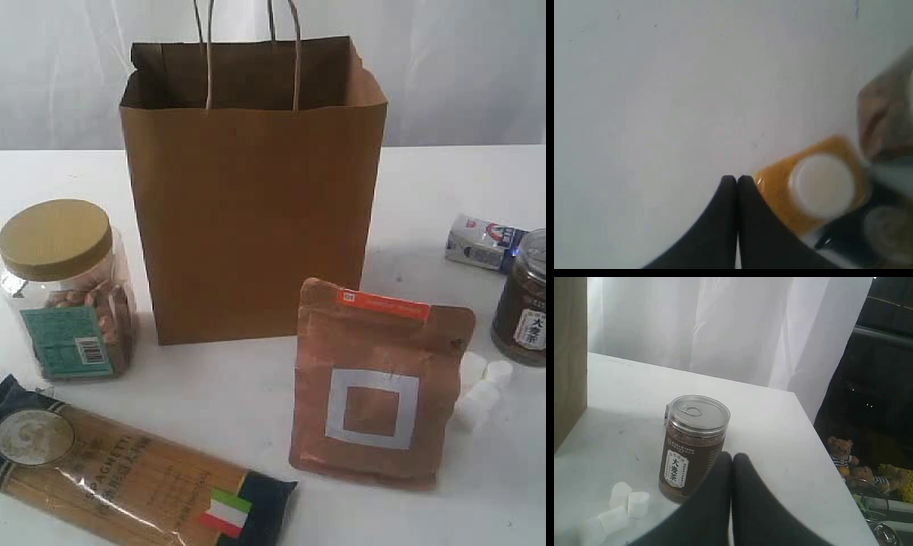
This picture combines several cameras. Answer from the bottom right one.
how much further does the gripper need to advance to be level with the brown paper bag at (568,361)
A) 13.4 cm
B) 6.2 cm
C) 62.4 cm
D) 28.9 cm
D) 28.9 cm
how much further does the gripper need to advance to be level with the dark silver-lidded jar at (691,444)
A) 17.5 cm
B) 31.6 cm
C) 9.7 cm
A) 17.5 cm
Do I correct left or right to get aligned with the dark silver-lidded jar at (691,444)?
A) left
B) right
A) left
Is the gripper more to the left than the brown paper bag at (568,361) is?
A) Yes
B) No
B) No
